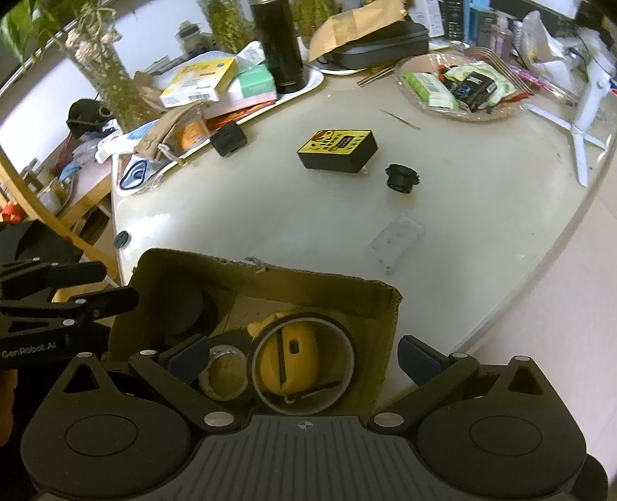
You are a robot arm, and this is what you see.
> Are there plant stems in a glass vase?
Yes, there are plant stems in a glass vase.
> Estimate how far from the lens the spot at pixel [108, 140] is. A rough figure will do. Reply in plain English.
The depth is 49 cm.
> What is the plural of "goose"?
The plural of "goose" is "geese".
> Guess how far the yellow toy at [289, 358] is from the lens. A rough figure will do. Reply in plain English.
Somewhere near 21 cm.
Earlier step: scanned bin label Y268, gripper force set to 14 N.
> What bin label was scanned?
The scanned bin label was Y268.
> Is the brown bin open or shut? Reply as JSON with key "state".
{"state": "open"}
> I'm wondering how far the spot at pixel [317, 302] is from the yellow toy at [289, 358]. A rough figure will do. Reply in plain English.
Best guess: 6 cm.
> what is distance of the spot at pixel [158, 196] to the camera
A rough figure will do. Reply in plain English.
Depth: 41 cm.
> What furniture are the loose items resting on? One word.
Table
